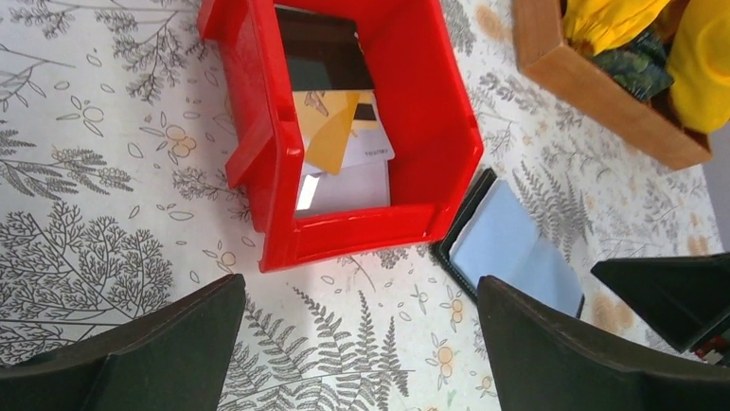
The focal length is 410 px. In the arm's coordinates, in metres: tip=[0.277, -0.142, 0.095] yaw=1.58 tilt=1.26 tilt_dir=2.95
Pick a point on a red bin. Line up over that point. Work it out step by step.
Red bin: pixel (419, 92)
Spot straight below the gripper: (276, 310)
Gap right in the picture ≈ 0.060 m
Gap up in the picture ≈ 0.130 m
Picture right, in the arm's axes = (cos(yaw), sin(yaw)) = (cos(1.58), sin(1.58)) = (-0.009, 1.000)
Picture up, in the arm's axes = (-sin(yaw), cos(yaw)) = (-1.000, -0.009)
Move = gap right · picture right + gap up · picture up = 0.060 · (-0.009, 1.000) + 0.130 · (-1.000, -0.009) = (-0.131, 0.059) m
New position = tip + move = (0.277, -0.142) + (-0.131, 0.059) = (0.146, -0.083) m
Length of the move = √((-0.131)² + 0.059²) = 0.144 m
Lined up before the move (within 0.02 m)? 0.144 ≥ 0.02, so no
